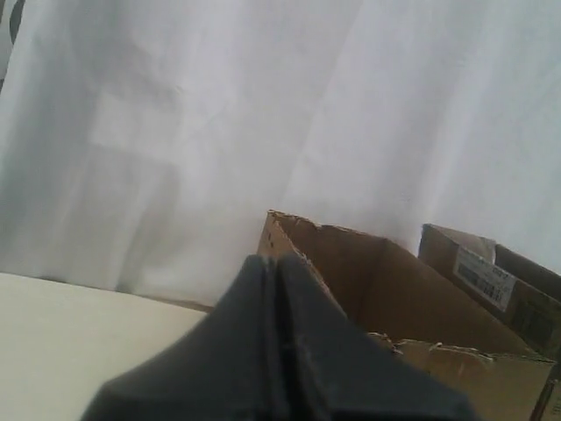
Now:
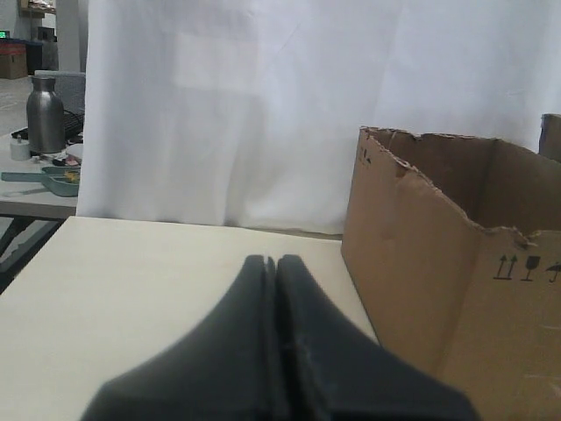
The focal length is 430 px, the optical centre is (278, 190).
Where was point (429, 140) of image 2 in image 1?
[327, 232]
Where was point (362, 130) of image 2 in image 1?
[269, 213]
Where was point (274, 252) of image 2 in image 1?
[165, 325]
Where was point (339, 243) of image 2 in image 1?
hidden
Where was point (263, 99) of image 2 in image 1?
[178, 169]
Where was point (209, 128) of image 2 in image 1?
[118, 189]
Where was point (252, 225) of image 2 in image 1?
[145, 293]
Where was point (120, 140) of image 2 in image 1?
[15, 187]
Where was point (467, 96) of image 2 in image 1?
[364, 196]
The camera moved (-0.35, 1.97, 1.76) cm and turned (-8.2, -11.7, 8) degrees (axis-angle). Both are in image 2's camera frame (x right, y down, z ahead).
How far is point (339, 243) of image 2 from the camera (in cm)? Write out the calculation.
Same point in image 1: hidden, so can't triangulate
Depth by eye: about 66.4 cm
